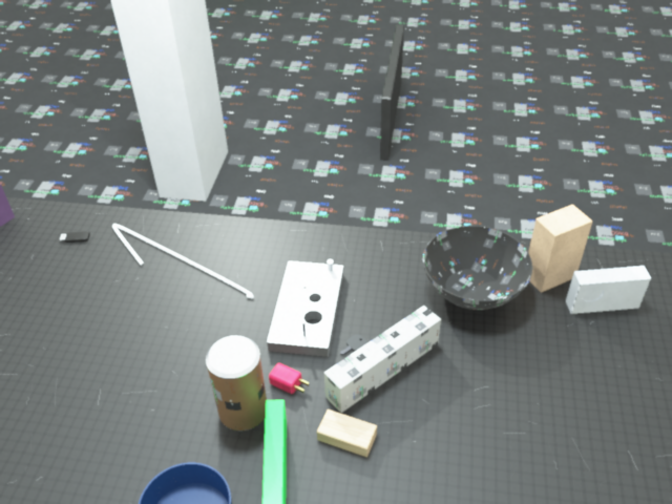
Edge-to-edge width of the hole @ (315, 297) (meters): 0.02
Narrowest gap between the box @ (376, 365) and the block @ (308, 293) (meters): 0.05
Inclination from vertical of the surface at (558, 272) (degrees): 0
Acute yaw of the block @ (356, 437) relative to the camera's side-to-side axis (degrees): 22
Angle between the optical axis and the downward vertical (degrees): 47
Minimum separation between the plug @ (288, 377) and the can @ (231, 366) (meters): 0.02
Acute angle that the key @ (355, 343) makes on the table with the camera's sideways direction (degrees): 40
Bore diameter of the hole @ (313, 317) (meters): 0.03
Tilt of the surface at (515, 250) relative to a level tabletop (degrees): 68
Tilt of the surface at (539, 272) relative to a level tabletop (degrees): 90
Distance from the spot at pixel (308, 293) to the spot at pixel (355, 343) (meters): 0.11
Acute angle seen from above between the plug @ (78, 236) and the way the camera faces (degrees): 88
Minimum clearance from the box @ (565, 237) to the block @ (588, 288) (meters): 0.03
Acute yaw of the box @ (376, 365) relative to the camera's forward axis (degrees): 52
